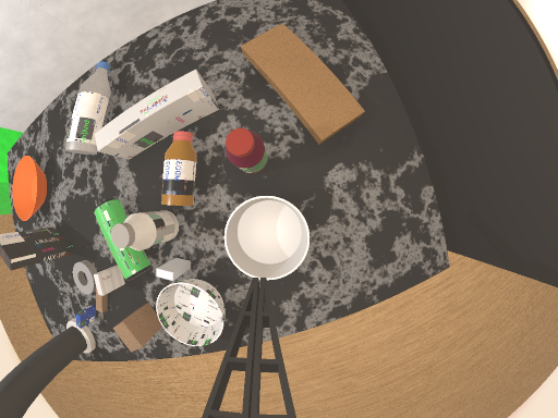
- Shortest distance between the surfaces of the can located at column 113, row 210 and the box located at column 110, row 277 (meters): 0.026
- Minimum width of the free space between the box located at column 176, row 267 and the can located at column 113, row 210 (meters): 0.038
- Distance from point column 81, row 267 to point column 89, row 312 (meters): 0.099
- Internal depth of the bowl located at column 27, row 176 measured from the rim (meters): 0.049
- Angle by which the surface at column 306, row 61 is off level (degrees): 0
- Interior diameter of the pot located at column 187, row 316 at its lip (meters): 0.108
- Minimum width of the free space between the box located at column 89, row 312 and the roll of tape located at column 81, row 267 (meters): 0.033
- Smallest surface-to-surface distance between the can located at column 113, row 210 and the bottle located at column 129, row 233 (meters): 0.026
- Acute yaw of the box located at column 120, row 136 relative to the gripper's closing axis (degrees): 24
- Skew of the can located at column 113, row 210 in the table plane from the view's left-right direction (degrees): 60
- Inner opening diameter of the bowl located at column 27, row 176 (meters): 0.149
